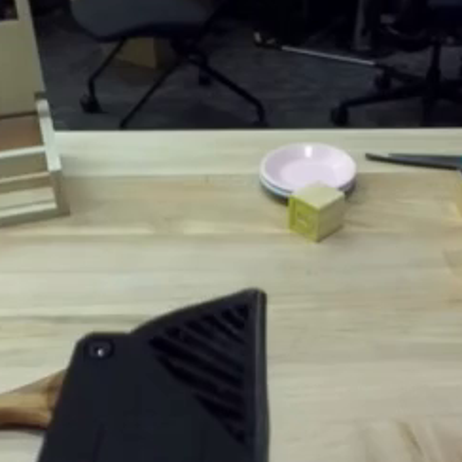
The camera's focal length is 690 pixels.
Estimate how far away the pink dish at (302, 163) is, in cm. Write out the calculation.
True size ≈ 8.0 cm
Edges: (260, 168), (354, 164)
Size in pixels = √((354 − 260)² + (168 − 164)²) = 94 px
Distance from the camera = focal length × true size ÷ size in pixels = 690 × 8.0 ÷ 94 = 58.7 cm
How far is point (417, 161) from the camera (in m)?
0.608
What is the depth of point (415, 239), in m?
0.517
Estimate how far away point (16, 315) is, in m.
0.448
